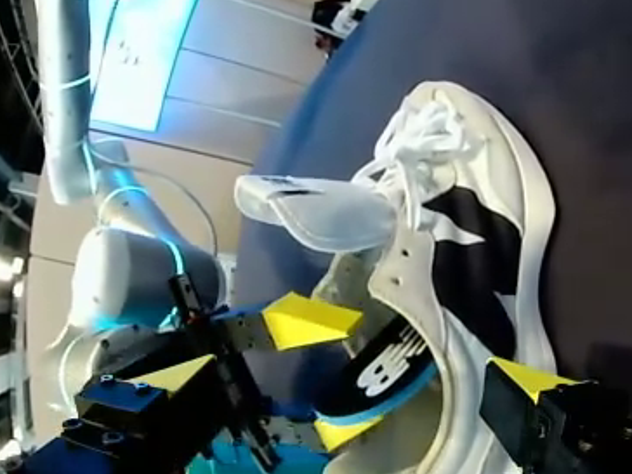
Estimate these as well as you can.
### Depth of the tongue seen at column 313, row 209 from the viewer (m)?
0.148 meters

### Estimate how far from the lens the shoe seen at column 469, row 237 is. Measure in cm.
17.6 centimeters

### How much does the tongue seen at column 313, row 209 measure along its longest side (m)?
0.077 meters

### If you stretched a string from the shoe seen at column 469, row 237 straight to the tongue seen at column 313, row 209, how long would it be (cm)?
8.0 centimeters

